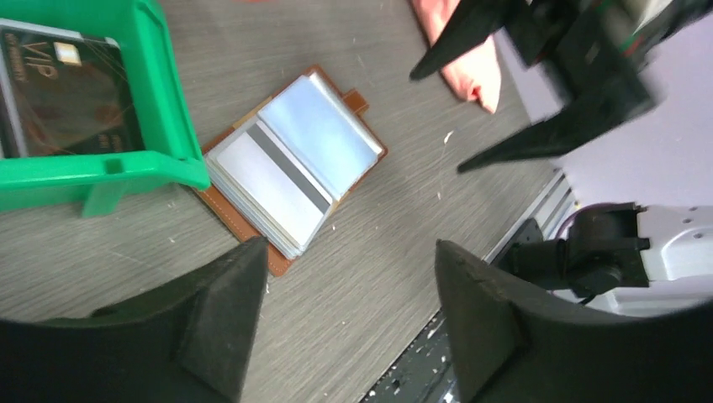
From the tips of the fingers, how far forward along the approach axis is the green bin near (x=176, y=109)? No need to be exact. Tell me briefly.
Answer:
Around 10 centimetres to go.
By how much should the gripper move forward to bring its tips level with the black card near (x=63, y=92)? No need to be exact. Answer in a sentence.
Answer:
It's 8 centimetres.
How far do I shift left or right to line up with the black card near (x=63, y=92)? No need to be exact. Tell me briefly.
Answer:
15 centimetres left, approximately.
Is the green bin near (x=176, y=109) on the gripper's right or left side? Tell me briefly.
Answer:
Confirmed: left.
